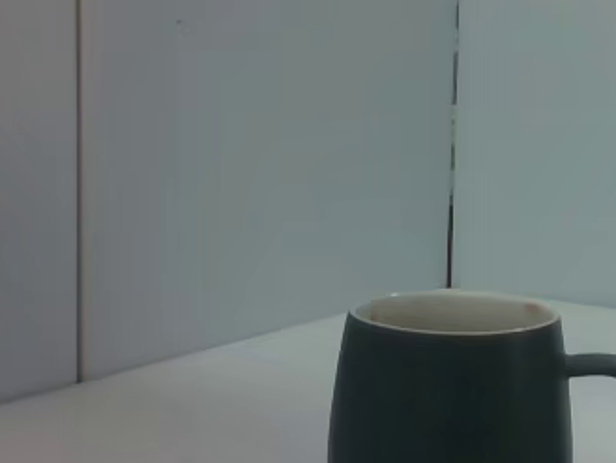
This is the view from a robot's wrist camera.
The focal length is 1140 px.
What's the camera's distance to the spot at pixel (392, 150) (centimetres)? -> 87.3 centimetres
Is it the spot at pixel (564, 98) or the spot at pixel (266, 143) that's farther from the camera? -> the spot at pixel (564, 98)
Quick one: depth of the spot at pixel (478, 205) (centimetres)? -> 94.1 centimetres
I want to know how far the spot at pixel (493, 242) is from the camera. Report lengths in centimetres. -> 93.9 centimetres
Depth reading at the spot at pixel (242, 55) (centimetres)? -> 72.5 centimetres
please estimate depth for the spot at pixel (564, 458)
Report lengths in centimetres. -> 42.2 centimetres
what is distance between the spot at pixel (564, 458) and the spot at pixel (266, 143)
Report lengths in centimetres. -> 38.4 centimetres
Tell me how far it is between the spot at pixel (242, 55) and the spot at pixel (478, 205). Report lengths in centimetres. -> 29.7 centimetres
